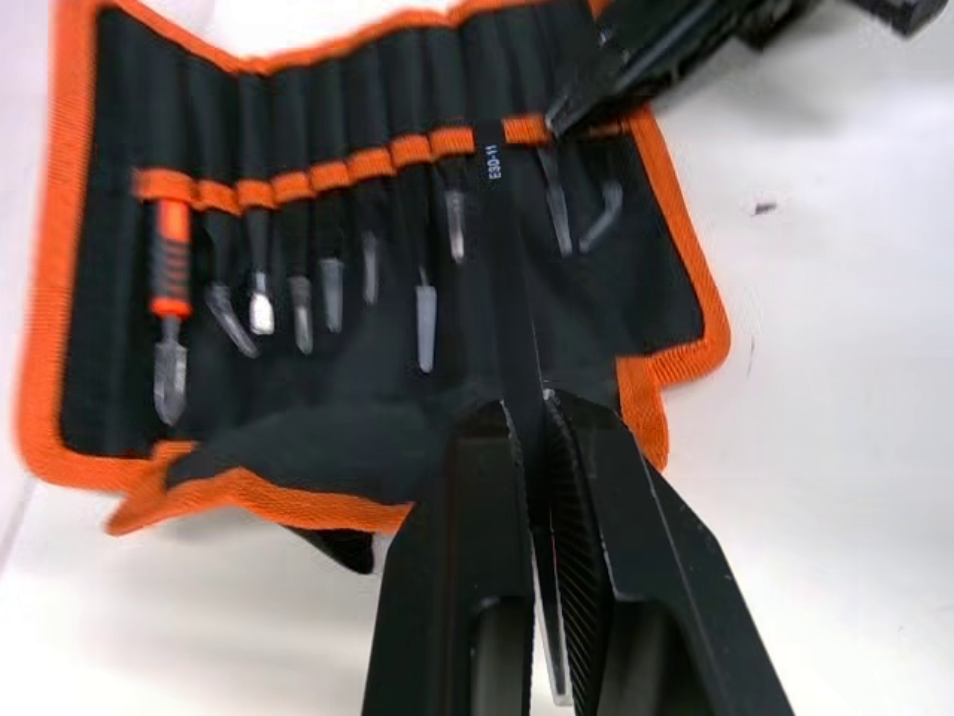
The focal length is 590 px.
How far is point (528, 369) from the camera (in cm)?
10.4
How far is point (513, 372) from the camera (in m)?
0.10
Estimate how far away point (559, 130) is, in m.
0.19
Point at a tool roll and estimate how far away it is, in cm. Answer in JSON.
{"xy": [273, 220], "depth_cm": 20.1}
